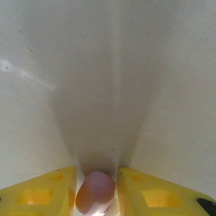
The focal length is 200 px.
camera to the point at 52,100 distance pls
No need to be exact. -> Its depth is about 8 centimetres.
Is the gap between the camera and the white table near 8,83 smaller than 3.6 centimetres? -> no
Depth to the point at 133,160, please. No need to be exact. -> The depth is 9 centimetres.
